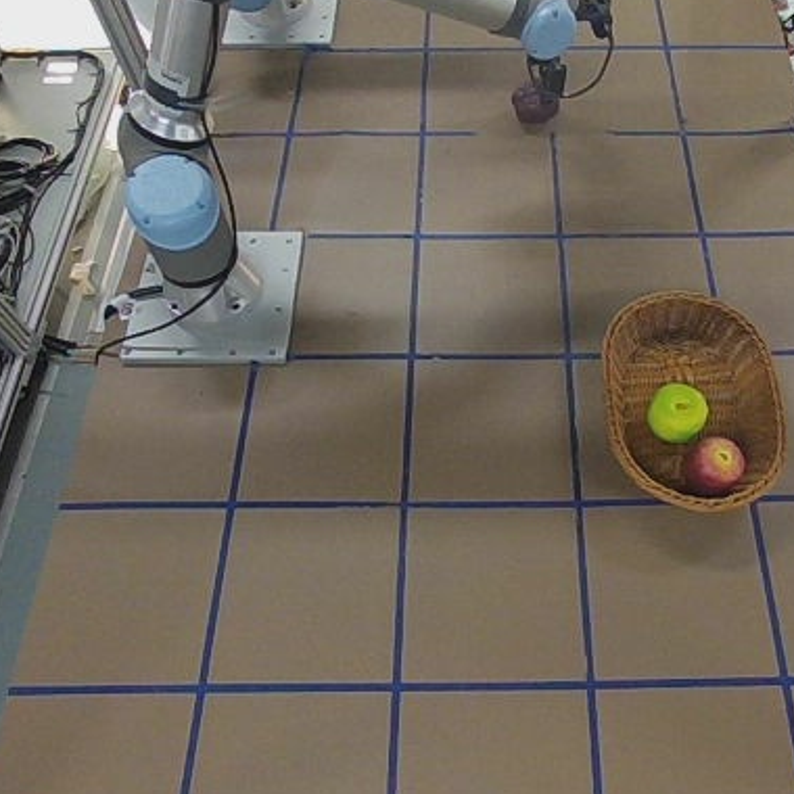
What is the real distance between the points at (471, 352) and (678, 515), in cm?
38.9
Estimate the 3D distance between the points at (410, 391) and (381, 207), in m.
0.375
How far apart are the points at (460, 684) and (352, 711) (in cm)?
13.4
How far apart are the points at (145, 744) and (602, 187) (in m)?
1.081
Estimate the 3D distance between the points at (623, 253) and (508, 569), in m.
0.567
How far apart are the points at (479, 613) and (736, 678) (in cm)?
32.6
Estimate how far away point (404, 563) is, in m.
1.025
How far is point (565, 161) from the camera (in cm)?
138.6
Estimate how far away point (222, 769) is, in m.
0.901
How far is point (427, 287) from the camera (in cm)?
124.8
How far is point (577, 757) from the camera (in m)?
0.904
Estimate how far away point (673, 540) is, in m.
1.034
